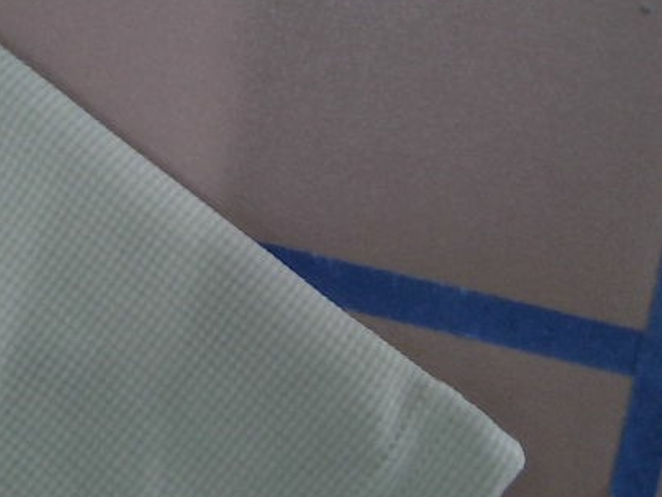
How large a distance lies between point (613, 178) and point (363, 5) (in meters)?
0.065

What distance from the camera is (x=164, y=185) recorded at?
15.4 cm

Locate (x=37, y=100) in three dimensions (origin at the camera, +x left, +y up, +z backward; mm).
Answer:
(62, 32, -153)

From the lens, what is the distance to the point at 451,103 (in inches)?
6.31

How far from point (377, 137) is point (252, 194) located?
0.029 metres

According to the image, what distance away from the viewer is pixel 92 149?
6.04 inches

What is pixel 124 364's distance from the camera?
0.154 meters

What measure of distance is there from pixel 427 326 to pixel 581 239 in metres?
0.037

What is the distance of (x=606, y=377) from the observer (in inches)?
6.37

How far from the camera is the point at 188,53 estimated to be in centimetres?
15.6

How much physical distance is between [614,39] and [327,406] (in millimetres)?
100

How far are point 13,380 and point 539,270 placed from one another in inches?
4.47

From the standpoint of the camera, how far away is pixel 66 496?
15.3cm

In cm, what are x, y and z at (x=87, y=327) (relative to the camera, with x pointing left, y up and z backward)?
(5.2, -1.7, -15.4)

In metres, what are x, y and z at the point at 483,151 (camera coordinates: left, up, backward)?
(-0.032, 0.021, -0.161)

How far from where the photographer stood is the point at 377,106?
6.27 inches

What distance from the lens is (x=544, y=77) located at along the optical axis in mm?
162
